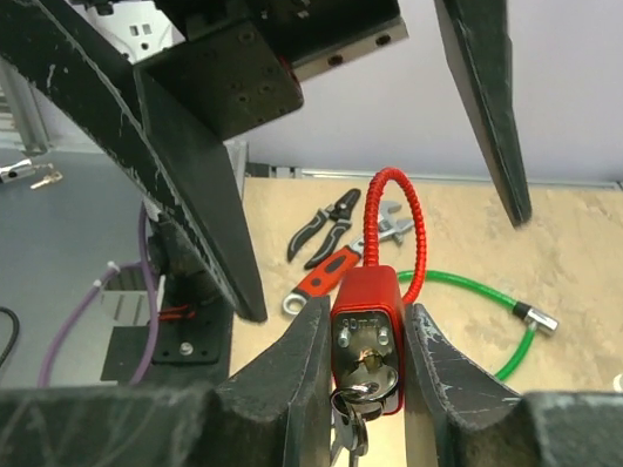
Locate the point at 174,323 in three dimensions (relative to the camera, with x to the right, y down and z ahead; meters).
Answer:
(-0.151, 0.100, 0.596)

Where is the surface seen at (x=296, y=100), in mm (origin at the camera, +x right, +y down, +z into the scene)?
(-5, -51, 197)

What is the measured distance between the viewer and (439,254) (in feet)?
2.340

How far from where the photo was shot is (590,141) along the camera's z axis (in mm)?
846

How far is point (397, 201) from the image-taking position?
0.778 meters

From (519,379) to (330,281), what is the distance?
0.845ft

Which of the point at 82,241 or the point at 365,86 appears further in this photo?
the point at 365,86

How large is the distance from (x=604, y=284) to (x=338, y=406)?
707mm

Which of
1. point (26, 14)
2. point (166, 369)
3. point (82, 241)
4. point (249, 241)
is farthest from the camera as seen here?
point (82, 241)

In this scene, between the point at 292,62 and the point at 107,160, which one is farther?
the point at 107,160

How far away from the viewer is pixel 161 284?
0.608 m

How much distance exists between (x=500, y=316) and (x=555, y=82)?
1.297 feet

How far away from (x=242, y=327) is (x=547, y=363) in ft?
1.720

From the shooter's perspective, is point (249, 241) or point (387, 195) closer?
point (249, 241)

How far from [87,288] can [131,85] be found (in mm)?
532

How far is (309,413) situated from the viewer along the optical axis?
0.080m

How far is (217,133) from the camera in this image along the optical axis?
0.676 feet

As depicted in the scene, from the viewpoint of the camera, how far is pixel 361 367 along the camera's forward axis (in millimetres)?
125

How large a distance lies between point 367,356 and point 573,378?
0.048 metres

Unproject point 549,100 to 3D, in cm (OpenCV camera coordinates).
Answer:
(38.9, -21.8, 78.6)

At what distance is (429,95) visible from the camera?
76.9 cm

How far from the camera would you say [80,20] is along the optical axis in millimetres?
144

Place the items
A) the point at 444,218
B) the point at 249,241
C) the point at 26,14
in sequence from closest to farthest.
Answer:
the point at 26,14 < the point at 249,241 < the point at 444,218
